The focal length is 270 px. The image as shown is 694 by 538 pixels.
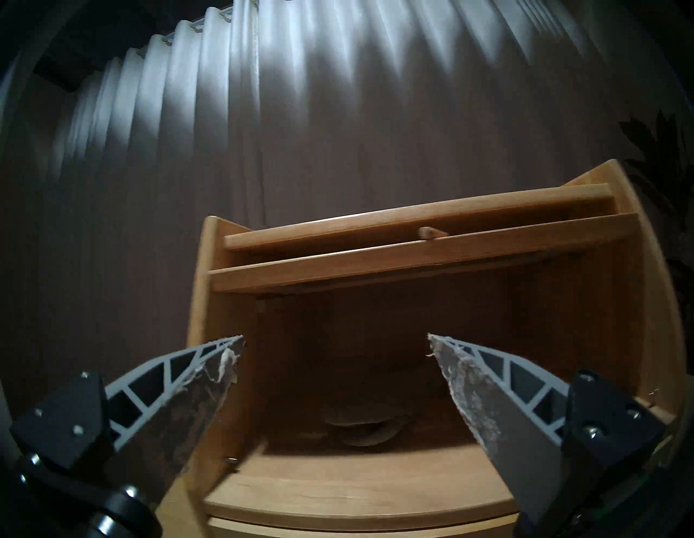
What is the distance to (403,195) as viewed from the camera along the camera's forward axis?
3.481 feet

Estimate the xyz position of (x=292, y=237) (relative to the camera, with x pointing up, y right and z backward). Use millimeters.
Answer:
(27, -45, -237)

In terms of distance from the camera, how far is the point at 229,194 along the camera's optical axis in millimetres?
1131

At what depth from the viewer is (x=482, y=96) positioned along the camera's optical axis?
1.026 metres

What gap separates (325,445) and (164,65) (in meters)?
2.113

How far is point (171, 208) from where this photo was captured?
116.0 centimetres

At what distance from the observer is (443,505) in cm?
13.7

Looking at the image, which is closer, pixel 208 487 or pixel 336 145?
pixel 208 487

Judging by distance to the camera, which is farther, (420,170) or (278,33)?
(278,33)

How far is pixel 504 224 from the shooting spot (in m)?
0.232

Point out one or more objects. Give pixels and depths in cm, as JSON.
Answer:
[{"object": "socks", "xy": [362, 431], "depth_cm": 21.9}]

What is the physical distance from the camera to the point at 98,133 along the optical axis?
4.275ft

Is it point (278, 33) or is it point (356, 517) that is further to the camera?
point (278, 33)

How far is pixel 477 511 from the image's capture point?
128 mm

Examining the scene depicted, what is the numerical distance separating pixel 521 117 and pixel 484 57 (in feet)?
1.166

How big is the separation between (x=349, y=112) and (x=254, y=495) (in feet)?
4.236

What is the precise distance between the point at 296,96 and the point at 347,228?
1236mm

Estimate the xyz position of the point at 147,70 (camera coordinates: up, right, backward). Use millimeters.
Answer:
(1214, -1200, -1295)
